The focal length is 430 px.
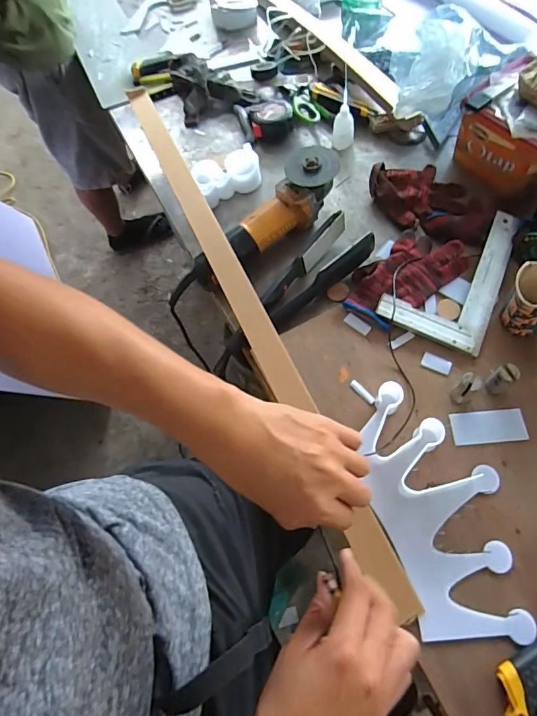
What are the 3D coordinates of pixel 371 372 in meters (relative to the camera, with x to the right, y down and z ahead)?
(0.142, 0.017, 0.571)

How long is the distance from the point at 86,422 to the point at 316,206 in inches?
40.54

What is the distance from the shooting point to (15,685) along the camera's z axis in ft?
0.912

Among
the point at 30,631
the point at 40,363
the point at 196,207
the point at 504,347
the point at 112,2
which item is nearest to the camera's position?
the point at 30,631

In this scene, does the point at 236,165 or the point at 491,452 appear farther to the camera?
the point at 236,165

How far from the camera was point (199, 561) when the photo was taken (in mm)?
471

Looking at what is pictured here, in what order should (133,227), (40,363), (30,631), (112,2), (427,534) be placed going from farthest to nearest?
(133,227), (112,2), (427,534), (40,363), (30,631)

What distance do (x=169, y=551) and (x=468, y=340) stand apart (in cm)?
43.9

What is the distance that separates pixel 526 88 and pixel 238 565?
2.513 feet

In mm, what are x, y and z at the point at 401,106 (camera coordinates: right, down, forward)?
(207, -393, 601)

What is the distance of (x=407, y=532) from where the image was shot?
49.5cm

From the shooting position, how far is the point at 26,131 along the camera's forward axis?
5.888ft

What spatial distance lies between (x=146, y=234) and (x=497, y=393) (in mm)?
1387

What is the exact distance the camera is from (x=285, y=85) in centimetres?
83.0

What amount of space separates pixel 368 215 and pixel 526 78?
12.51 inches

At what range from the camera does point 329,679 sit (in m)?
0.313

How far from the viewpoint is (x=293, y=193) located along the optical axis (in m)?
0.636

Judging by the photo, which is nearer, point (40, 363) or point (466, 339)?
point (40, 363)

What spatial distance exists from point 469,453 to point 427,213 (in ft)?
1.306

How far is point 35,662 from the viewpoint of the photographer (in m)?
0.288

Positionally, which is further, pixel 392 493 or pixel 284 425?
pixel 392 493

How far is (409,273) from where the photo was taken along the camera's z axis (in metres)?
0.606

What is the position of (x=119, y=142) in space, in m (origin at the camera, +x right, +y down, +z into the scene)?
(-0.388, -0.578, 1.122)
